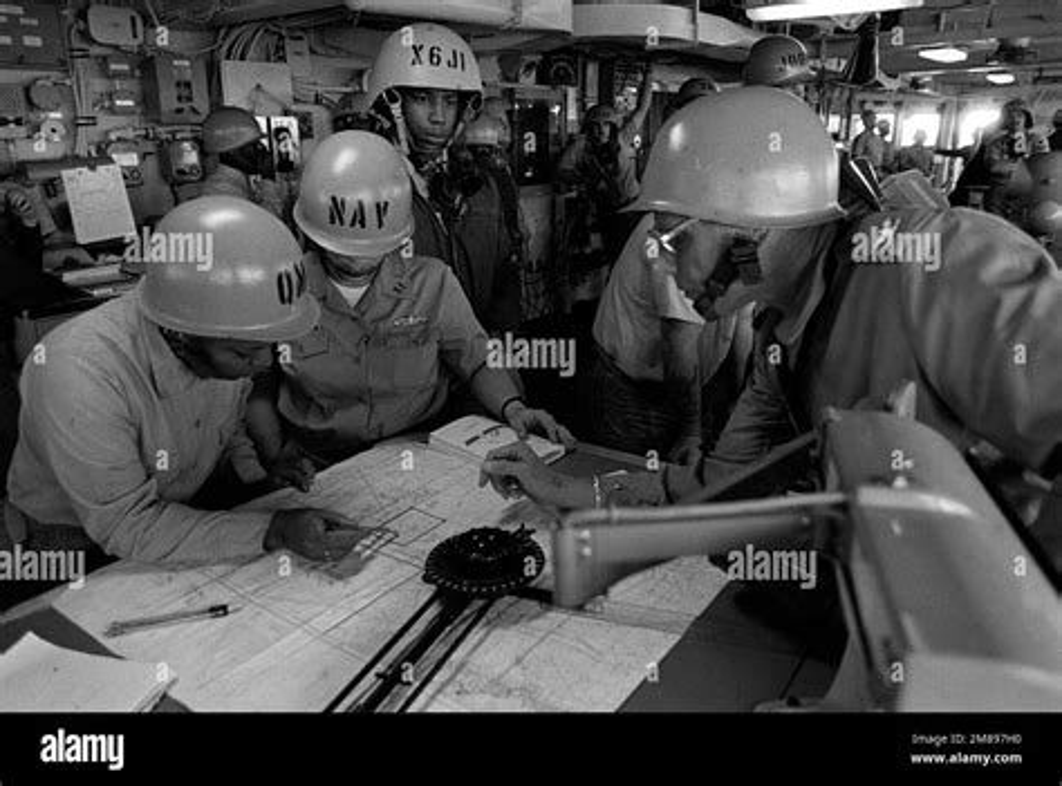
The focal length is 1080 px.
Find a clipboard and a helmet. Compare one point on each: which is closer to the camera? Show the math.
Clipboard: pixel (99, 202), depth ≈ 345.4 cm
Helmet: pixel (744, 162), depth ≈ 169.5 cm
Compare the depths: 169.5 < 345.4
Closer: helmet
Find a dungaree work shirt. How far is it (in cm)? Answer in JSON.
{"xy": [379, 354], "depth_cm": 241.4}
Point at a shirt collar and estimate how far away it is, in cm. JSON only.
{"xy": [379, 285], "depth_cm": 241.8}
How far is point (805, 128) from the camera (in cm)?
171.5
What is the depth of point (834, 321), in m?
1.780
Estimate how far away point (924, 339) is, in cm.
162.1
